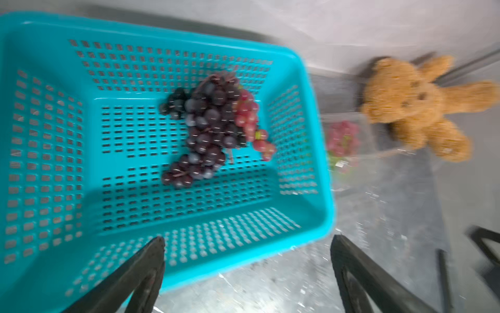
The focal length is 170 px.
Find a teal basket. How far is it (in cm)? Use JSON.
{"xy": [89, 142], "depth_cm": 24.1}
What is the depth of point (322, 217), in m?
0.237
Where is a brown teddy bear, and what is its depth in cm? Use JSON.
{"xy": [405, 101], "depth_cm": 39.1}
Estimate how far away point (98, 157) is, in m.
0.245
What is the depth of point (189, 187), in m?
0.260
